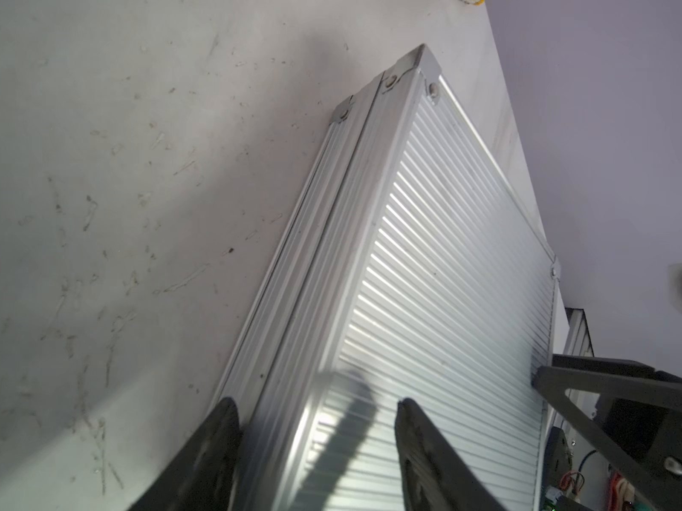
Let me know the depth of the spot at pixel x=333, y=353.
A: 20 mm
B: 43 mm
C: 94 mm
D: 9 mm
C
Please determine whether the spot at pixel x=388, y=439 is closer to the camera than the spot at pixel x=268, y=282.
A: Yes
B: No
A
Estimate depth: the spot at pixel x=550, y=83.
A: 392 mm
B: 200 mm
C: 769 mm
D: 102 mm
A
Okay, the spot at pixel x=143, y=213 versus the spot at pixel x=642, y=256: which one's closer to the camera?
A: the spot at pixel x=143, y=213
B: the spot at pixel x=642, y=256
A
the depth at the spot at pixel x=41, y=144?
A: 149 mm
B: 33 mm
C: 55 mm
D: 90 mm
D
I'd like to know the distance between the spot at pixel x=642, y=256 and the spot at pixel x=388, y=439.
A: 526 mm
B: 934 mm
A
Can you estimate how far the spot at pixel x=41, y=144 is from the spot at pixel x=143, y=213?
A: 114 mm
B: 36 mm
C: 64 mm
B
